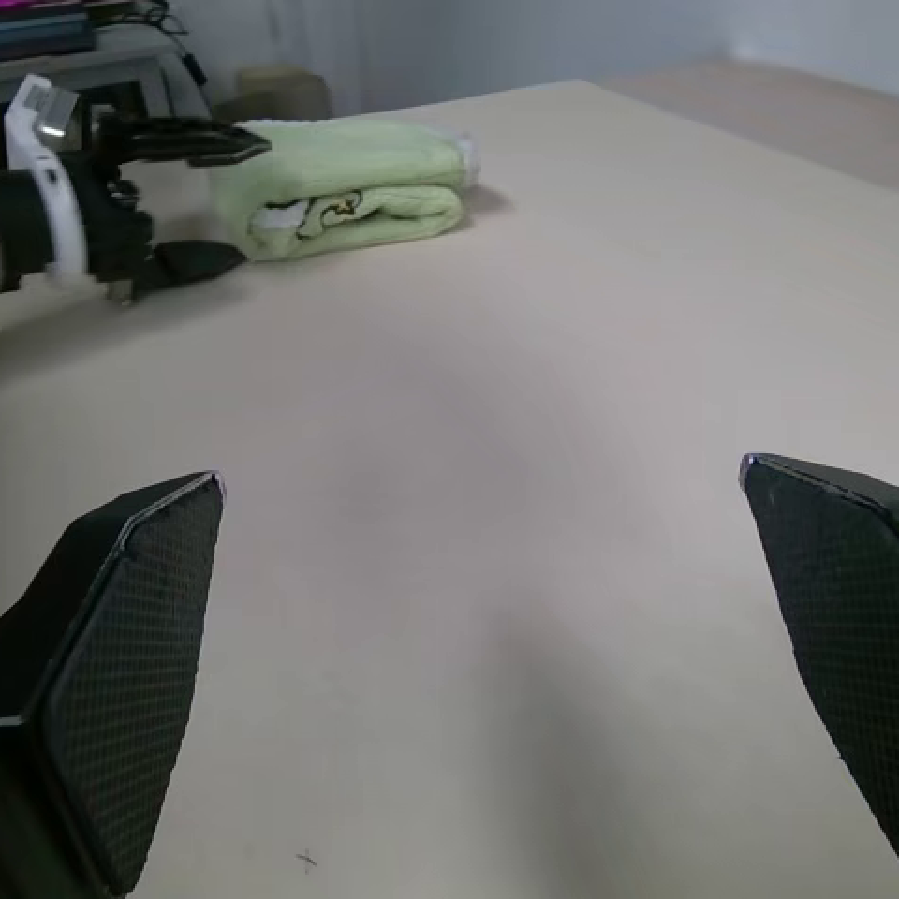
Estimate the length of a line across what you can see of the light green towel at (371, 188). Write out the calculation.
Real size ≈ 15.2 cm
Endpoints: (212, 192), (469, 186)
Size in pixels = √((469 − 212)² + (192 − 186)²) = 257 px
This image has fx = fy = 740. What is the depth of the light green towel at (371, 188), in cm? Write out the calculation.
Distance from the camera = focal length × real size / size in pixels = 740 × 15.2 / 257 = 43.8 cm
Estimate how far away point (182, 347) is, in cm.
36.3
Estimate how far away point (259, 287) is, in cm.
41.1
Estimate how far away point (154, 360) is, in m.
0.357
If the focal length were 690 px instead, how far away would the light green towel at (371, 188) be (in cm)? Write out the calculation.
Distance from the camera = focal length × real size / size in pixels = 690 × 15.2 / 257 = 40.8 cm
